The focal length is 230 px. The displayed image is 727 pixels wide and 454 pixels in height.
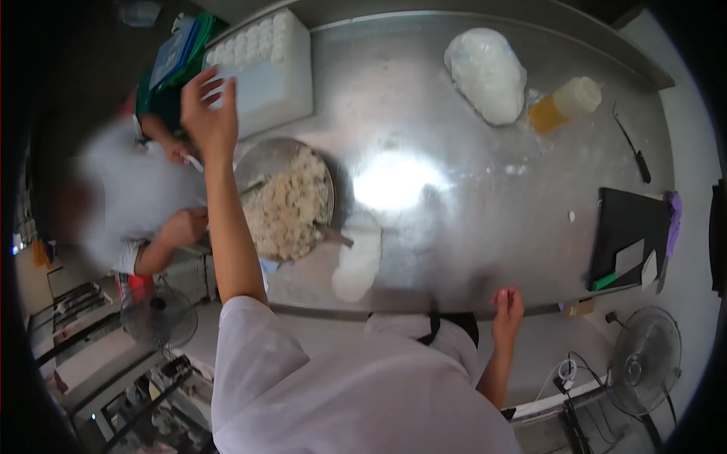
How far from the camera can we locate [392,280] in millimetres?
584

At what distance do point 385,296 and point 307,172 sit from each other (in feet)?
1.188

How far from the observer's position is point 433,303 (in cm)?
60.2

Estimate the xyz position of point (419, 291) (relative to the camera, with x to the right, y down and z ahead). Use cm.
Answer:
(12.0, 14.1, 58.9)

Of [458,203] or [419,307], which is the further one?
[419,307]

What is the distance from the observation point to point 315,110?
521mm

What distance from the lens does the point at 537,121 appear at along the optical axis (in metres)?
0.403

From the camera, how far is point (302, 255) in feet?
1.686

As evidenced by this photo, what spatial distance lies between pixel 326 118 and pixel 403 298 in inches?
19.88

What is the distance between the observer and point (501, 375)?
35.8 cm

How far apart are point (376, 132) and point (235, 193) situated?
353mm

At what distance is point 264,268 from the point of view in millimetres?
629

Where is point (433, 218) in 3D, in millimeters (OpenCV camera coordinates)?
(142, -44, 532)

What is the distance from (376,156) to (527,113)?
1.310ft

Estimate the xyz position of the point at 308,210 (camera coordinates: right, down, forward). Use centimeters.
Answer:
(-13.5, -5.8, 48.1)

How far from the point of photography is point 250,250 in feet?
1.079

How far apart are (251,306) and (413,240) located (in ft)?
1.270

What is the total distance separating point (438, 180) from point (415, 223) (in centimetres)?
11.4

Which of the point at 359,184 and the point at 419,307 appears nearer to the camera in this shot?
the point at 359,184

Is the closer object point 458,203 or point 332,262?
point 458,203

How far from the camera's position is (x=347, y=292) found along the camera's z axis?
1.986 ft
